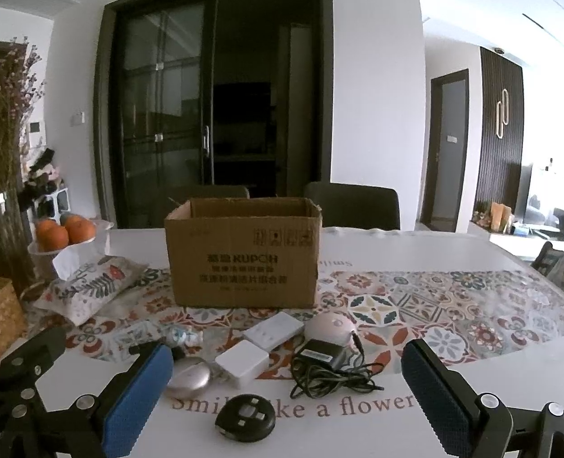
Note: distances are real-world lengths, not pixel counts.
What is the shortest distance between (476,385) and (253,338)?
1.019 ft

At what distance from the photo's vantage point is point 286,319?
0.38 metres

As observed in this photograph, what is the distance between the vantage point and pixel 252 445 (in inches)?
8.10

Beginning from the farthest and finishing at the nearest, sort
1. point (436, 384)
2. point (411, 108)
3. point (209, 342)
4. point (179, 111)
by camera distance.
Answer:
1. point (179, 111)
2. point (411, 108)
3. point (209, 342)
4. point (436, 384)

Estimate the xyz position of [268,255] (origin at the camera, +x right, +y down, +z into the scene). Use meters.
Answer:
(-0.020, 0.038, 0.401)

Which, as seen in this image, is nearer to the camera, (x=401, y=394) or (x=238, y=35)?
(x=401, y=394)

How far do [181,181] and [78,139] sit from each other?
0.89 metres

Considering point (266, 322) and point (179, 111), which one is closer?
point (266, 322)

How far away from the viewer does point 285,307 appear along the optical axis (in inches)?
17.09

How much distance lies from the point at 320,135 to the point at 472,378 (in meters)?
1.53

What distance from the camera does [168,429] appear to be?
213mm

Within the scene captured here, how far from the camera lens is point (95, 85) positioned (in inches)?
55.37

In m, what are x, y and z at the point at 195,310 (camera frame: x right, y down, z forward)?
(-0.144, 0.131, 0.426)

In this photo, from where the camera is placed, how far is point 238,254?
0.40 metres

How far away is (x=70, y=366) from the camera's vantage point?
0.888ft

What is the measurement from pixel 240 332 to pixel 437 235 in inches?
29.22

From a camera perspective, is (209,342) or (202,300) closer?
(209,342)

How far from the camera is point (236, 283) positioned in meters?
0.41

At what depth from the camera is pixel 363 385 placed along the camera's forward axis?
26.8 cm

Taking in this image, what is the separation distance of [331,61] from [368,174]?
734 millimetres

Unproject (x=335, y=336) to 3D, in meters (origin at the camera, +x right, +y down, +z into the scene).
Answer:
(0.068, 0.136, 0.329)

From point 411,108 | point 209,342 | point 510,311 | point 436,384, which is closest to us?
point 436,384

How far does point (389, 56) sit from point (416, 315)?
5.307 ft
